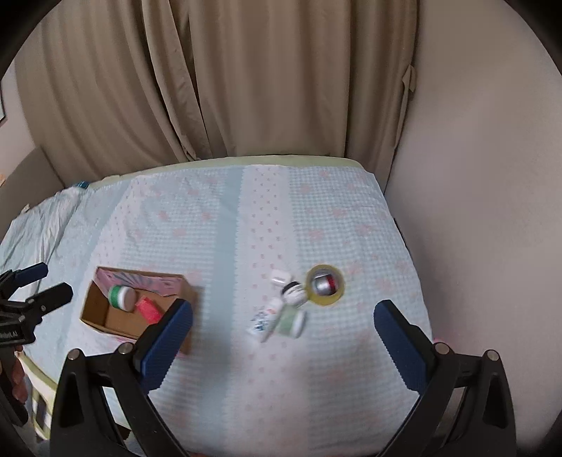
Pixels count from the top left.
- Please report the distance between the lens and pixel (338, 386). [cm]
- 38.0 cm.
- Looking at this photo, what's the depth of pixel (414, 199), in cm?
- 76.1 cm.
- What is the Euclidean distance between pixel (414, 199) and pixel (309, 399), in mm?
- 802 mm.
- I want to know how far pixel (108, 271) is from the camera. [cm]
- 45.2 cm.
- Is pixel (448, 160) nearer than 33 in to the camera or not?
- Yes.
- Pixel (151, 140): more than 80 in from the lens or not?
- No.
